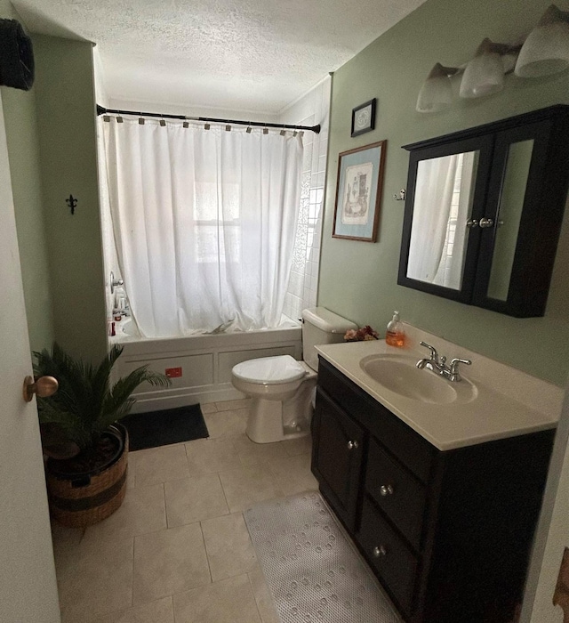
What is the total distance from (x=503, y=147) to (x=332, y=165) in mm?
1418

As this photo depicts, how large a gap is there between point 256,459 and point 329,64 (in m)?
2.47

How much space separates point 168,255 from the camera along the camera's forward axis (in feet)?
8.66

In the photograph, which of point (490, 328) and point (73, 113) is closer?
point (490, 328)

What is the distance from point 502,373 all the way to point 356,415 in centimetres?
57

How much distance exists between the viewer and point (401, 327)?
1.86 meters

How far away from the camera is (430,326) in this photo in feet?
5.67

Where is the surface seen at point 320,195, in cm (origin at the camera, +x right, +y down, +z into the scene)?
(26, -84, 272)

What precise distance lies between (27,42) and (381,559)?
72.3 inches

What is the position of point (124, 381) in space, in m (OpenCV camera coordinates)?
(-0.77, 0.34, 1.82)

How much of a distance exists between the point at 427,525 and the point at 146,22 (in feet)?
8.22

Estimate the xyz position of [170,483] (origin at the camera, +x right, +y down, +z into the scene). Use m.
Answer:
(-0.62, 0.94, 2.05)

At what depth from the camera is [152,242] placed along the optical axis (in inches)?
102

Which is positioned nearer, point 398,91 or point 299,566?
point 299,566

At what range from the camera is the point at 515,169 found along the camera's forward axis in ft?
4.11

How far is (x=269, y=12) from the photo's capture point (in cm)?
175

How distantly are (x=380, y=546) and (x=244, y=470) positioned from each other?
97 centimetres

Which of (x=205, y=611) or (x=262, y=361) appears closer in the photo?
(x=205, y=611)

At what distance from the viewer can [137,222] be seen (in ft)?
8.29

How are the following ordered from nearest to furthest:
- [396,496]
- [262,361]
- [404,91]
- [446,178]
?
[396,496] → [446,178] → [404,91] → [262,361]

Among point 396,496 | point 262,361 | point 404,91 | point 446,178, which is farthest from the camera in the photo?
point 262,361

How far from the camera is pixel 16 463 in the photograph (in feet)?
2.82

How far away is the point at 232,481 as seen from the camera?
2.09 m
